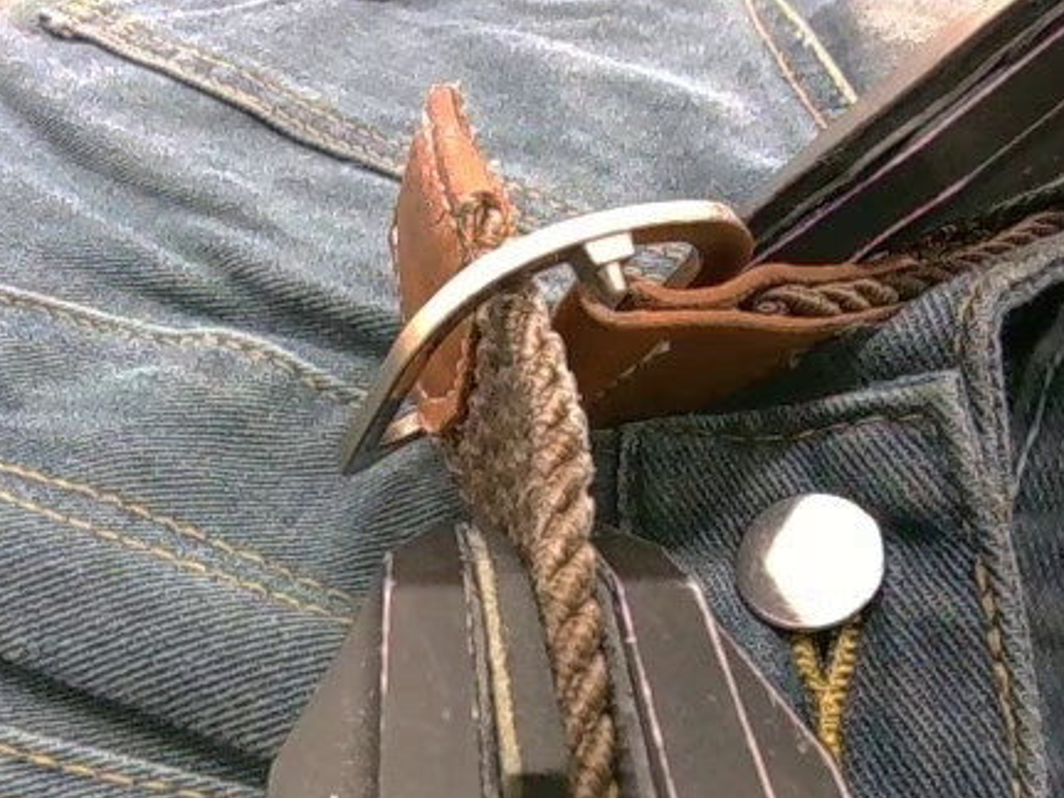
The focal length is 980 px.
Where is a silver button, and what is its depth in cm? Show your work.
Location: (813, 562)
Edge pixels: (739, 562), (882, 562)
Apparent size = 882 - 739 = 143 px
Physical size ~ 1.5 cm
Depth = focal length * physical size / apparent size = 980 * 1.5 / 143 = 10.3 cm
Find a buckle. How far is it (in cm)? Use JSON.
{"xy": [598, 240], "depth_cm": 8.8}
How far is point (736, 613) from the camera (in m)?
0.106
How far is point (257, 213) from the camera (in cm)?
17.7
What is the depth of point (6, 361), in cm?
14.3
